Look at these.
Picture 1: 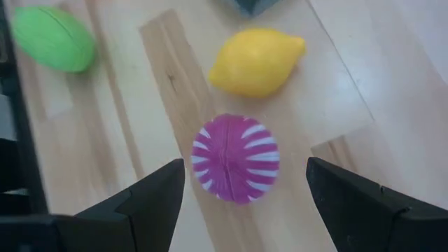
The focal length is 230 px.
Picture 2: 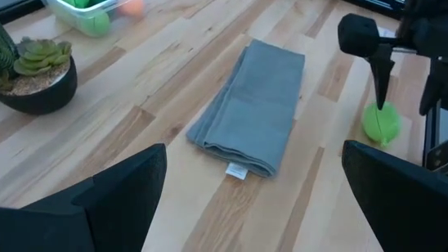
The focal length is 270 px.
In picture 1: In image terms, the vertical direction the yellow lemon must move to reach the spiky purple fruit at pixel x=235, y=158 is down.
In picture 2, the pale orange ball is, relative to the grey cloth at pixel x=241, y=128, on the left.
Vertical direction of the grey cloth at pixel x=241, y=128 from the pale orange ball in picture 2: down
